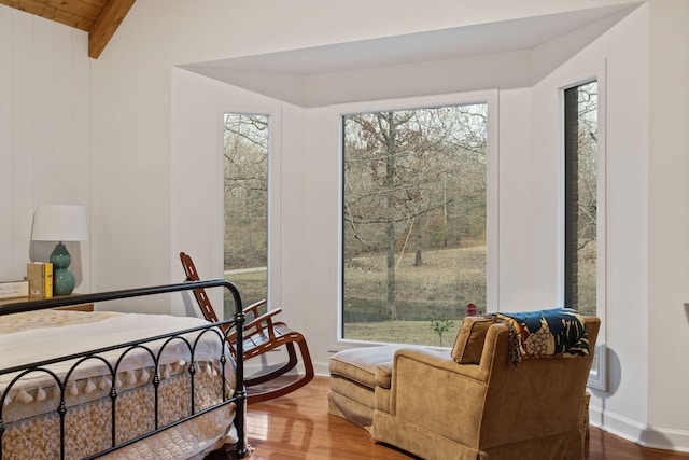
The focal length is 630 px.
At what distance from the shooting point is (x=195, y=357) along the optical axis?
10.0ft

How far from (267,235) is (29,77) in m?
2.14

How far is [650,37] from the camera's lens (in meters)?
3.48

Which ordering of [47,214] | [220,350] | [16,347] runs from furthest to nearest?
[47,214]
[220,350]
[16,347]

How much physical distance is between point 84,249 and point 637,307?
4.12 m

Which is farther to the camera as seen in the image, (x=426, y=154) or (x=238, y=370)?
(x=426, y=154)

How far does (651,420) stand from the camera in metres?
3.48

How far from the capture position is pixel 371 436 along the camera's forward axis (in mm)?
3564

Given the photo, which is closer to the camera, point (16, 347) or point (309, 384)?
point (16, 347)

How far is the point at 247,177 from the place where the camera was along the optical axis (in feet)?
17.0

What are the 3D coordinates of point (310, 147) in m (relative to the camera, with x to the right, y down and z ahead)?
(-0.28, -0.69, 5.27)

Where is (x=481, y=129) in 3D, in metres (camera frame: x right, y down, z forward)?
(1.03, -0.75, 4.75)

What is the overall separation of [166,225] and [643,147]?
11.1 feet

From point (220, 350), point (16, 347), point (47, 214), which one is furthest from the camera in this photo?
point (47, 214)

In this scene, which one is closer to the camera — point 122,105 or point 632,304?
point 632,304

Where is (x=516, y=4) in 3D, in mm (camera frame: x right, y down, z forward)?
(1048, -1373, 3859)

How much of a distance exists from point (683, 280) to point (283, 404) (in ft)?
8.41

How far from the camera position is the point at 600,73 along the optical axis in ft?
12.7

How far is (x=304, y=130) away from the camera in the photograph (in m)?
5.30

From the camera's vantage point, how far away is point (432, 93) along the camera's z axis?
4.85m

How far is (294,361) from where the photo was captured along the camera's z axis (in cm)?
464

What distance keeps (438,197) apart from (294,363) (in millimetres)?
1670

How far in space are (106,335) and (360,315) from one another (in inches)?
105
